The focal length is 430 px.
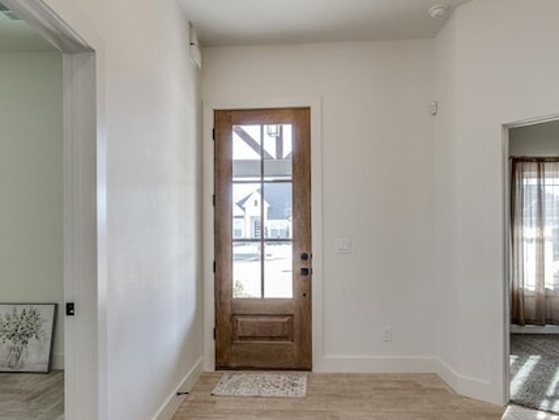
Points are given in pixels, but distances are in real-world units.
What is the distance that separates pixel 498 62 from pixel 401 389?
2.60 meters

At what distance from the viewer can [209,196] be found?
3950mm

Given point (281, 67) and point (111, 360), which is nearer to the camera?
point (111, 360)

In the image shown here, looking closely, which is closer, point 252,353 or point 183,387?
point 183,387

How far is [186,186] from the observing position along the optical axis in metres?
3.43

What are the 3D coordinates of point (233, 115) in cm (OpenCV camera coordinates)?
(-43, -87, 400)

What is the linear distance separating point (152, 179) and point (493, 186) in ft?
7.98

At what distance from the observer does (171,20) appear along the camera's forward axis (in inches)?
122

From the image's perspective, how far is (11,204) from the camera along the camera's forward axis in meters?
3.94

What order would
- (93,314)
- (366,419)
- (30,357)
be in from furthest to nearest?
(30,357)
(366,419)
(93,314)

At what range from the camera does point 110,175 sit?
2.02 m

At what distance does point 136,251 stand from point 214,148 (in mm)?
1847

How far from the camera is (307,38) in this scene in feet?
12.8

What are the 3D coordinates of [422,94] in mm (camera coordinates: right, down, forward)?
(1284, -1027, 3920)

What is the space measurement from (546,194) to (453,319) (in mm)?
2844

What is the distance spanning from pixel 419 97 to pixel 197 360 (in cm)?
306

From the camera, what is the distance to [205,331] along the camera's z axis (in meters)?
3.87

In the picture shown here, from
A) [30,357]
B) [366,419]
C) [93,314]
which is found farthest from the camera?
[30,357]

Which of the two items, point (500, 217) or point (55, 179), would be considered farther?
point (55, 179)

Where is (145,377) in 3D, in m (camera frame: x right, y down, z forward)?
(-0.78, 0.97, 2.42)

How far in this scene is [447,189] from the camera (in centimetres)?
360

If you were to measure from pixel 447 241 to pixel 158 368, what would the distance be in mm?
2469

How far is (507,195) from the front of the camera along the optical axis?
3.18 m
